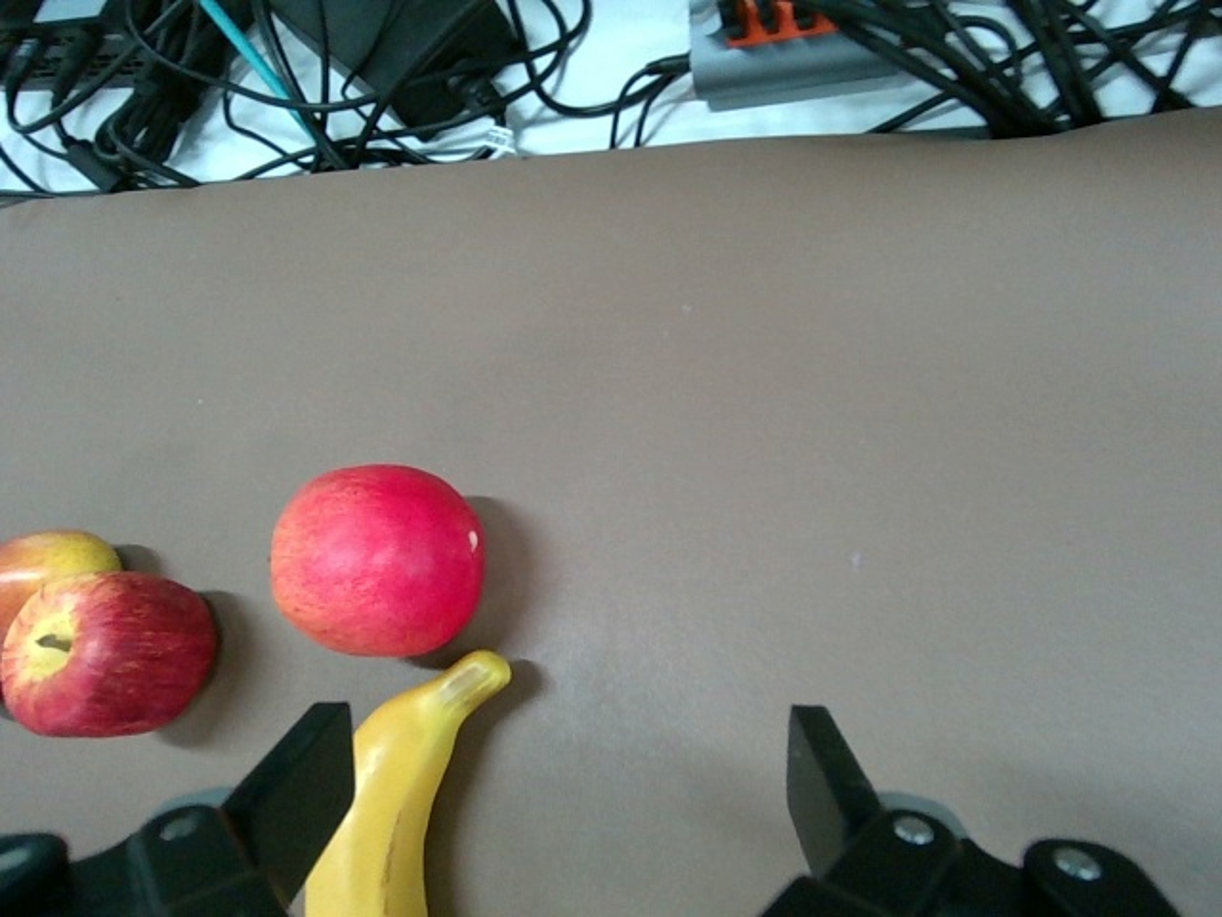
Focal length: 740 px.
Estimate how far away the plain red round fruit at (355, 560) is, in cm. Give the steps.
Real size: about 7.4 cm
Endpoints: (272, 560), (484, 560)
Size in the image = 484 - 272 = 212 px
Distance = focal length * real size / size in the image = 740 * 7.4 / 212 = 25.8 cm
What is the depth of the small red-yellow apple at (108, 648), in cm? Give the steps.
Real size: about 6.4 cm
Endpoints: (108, 572), (108, 734)
Size in the image = 734 - 572 = 162 px
Distance = focal length * real size / size in the image = 740 * 6.4 / 162 = 29.2 cm
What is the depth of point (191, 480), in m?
0.381
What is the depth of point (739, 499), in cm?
28.2
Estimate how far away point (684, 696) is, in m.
0.266
